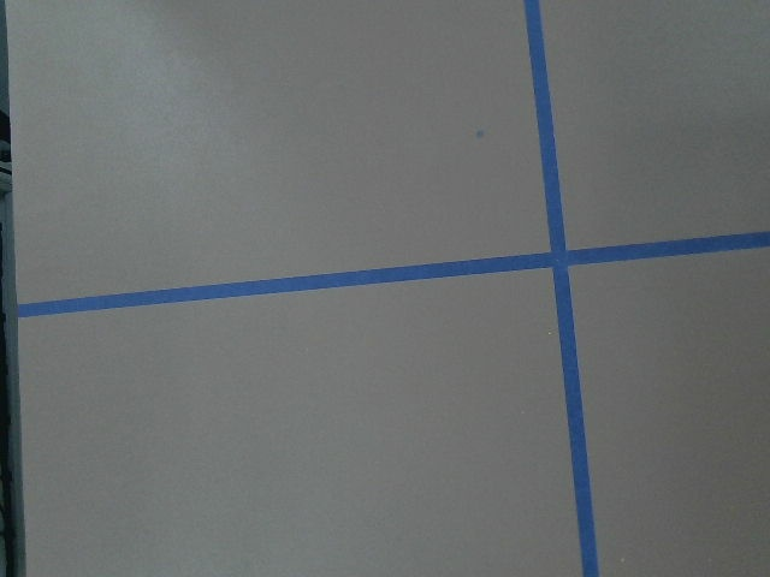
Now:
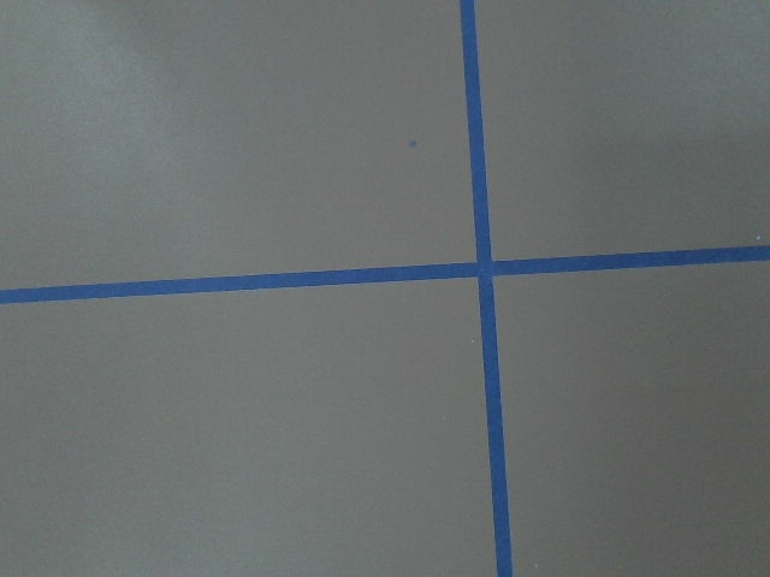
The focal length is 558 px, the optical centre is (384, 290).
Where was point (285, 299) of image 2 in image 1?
[356, 297]
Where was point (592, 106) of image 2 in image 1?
[665, 86]
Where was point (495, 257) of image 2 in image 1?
[569, 247]
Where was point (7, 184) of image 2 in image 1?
[80, 194]
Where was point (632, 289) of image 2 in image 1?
[715, 274]
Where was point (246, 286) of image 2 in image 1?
[316, 286]
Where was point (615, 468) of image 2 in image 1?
[703, 459]
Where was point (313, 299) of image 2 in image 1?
[384, 296]
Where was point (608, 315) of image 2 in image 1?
[690, 302]
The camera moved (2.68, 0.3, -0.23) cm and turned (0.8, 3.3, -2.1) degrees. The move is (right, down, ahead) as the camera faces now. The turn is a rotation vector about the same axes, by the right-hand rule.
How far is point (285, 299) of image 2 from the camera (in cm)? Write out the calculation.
In image 1: (356, 297)
Lens distortion: small
With the camera's turn undone = (356, 297) rotated by (-0.8, -3.3, 2.1) degrees = (323, 303)
Disparity in x = 323 − 285 = 38 px
Pixels from centre = 323 − 384 = -61 px
Depth = (focal length × move right − pixels from centre × move ahead) ÷ disparity = (558 × 2.68 − (-61) × (-0.23)) ÷ 38 = (1495.44 − 14.03) ÷ 38 = 1481.41 ÷ 38 = 39.0 cm
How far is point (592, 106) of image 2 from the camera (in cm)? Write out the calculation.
In image 1: (665, 86)
Lens distortion: small
With the camera's turn undone = (665, 86) rotated by (-0.8, -3.3, 2.1) degrees = (631, 110)
Disparity in x = 631 − 592 = 39 px
Pixels from centre = 631 − 384 = 247 px
Depth = (focal length × move right − pixels from centre × move ahead) ÷ disparity = (558 × 2.68 − 247 × (-0.23)) ÷ 39 = (1495.44 − (-56.81)) ÷ 39 = 1552.25 ÷ 39 = 39.8 cm
